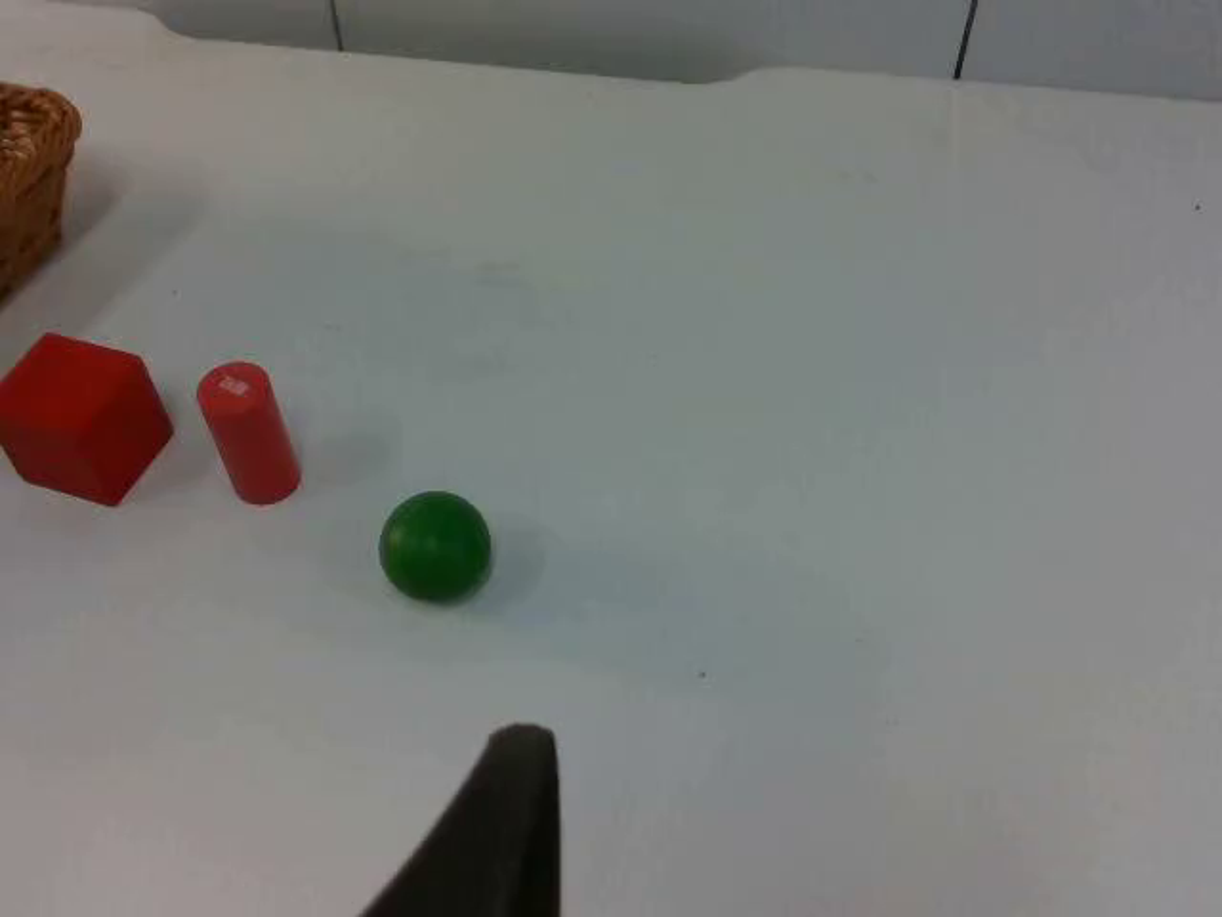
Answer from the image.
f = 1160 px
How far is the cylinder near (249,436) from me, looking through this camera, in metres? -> About 0.472 metres
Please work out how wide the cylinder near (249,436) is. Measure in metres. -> About 0.028 metres
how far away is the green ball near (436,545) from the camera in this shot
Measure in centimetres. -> About 44.7 centimetres
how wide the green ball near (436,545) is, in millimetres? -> About 44 millimetres
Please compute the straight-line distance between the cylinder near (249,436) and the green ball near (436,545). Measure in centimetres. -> About 9.3 centimetres
